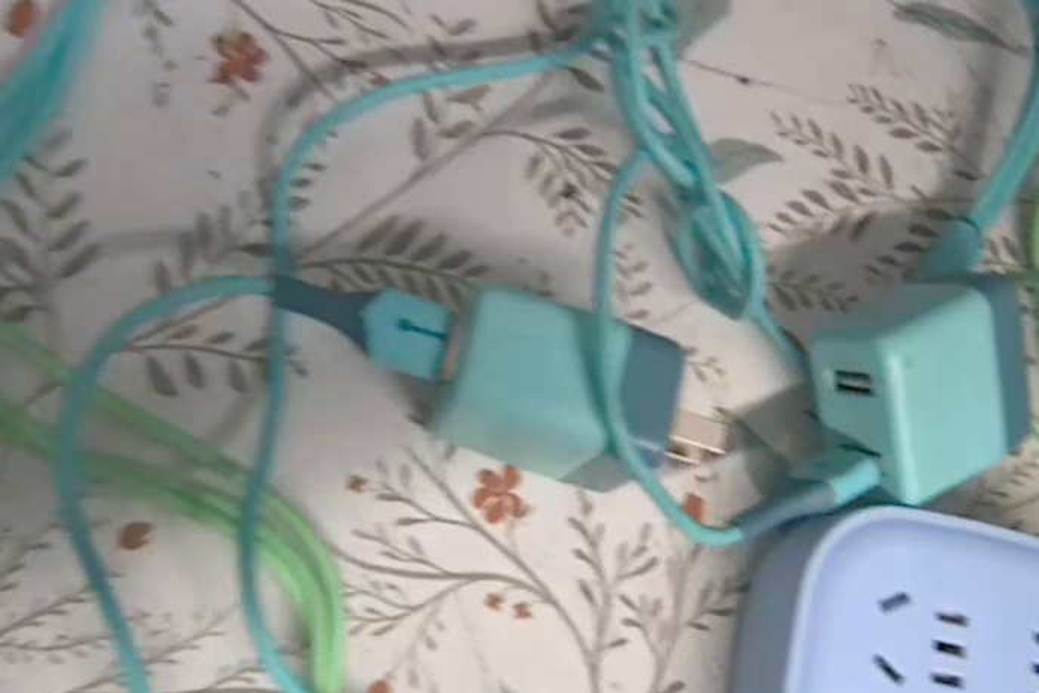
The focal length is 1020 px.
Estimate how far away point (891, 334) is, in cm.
22.4
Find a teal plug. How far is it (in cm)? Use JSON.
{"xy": [915, 369], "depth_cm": 22.5}
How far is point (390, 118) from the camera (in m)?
0.247
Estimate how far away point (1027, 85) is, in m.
0.284
